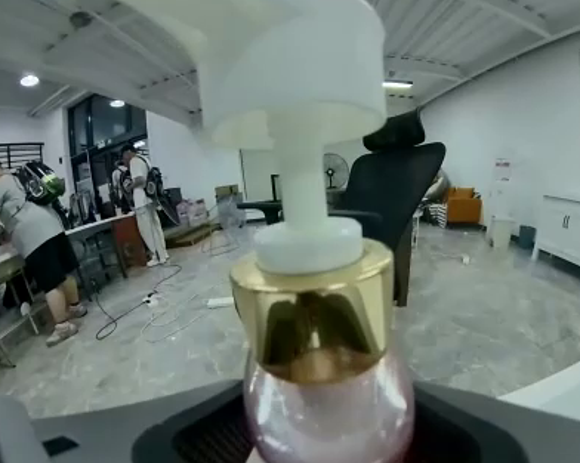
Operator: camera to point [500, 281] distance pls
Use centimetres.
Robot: 135.6
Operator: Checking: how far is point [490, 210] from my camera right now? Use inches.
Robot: 99.4
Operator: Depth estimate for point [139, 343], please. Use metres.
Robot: 1.222
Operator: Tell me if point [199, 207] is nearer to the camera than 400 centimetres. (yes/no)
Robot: No
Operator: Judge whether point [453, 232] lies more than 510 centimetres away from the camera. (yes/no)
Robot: No
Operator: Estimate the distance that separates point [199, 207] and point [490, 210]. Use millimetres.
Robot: 5741
